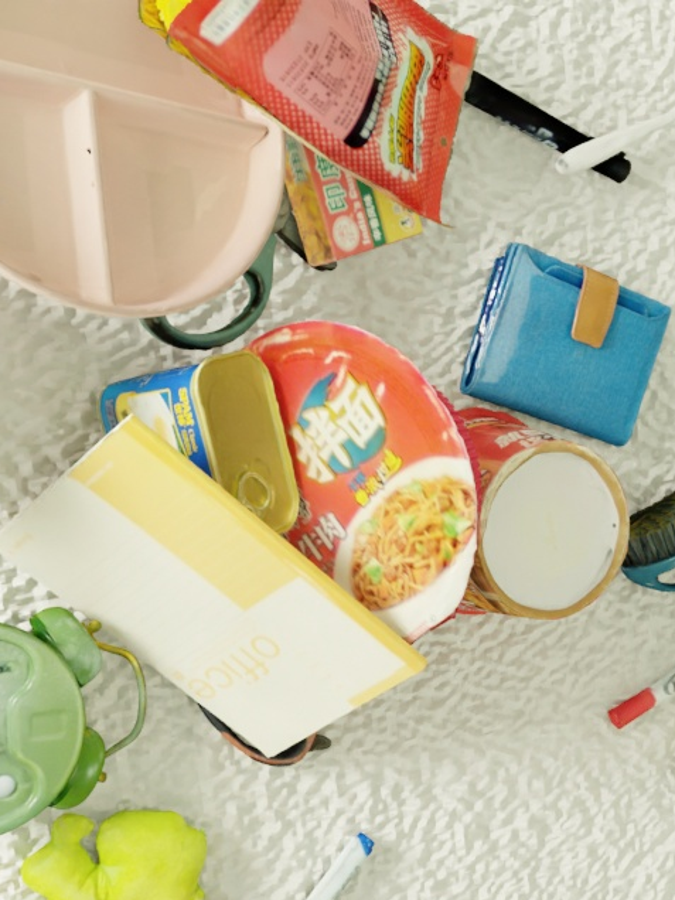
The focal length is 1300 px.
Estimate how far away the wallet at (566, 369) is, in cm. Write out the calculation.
Endpoints: (479, 315), (651, 372)
True span ≈ 12.1 cm
Apparent span = √((651 − 479)² + (372 − 315)²) = 181 px
Depth = focal length × true span ÷ apparent span = 1300 × 12.1 ÷ 181 = 86.9 cm
